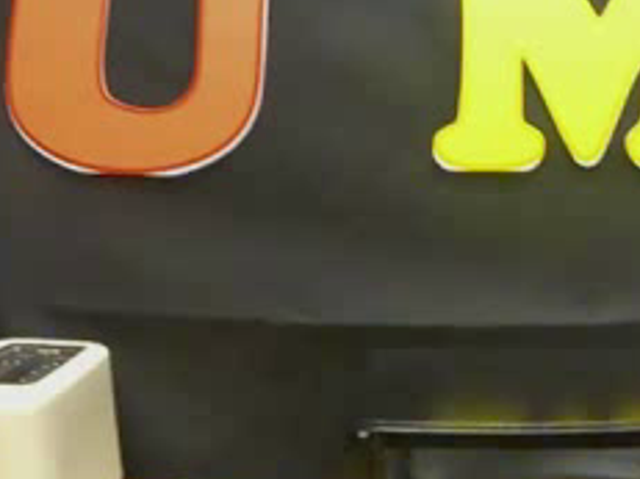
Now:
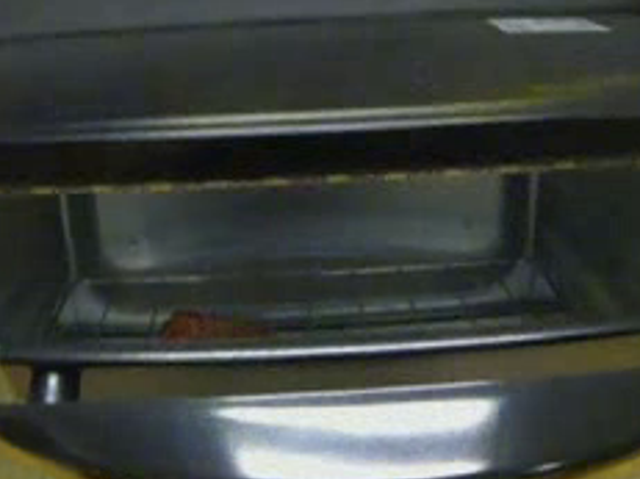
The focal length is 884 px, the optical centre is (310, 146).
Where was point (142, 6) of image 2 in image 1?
[434, 306]
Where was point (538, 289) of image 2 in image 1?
out of view
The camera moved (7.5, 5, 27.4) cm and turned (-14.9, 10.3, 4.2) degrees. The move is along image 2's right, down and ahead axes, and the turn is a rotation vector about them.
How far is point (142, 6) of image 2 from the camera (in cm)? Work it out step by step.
Match in image 1: (434, 306)
Lens distortion: too large to triangulate
Depth by eye ≈ 52.5 cm
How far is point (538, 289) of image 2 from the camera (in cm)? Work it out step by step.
Match in image 1: out of view, so can't triangulate
Depth by eye ≈ 37.8 cm
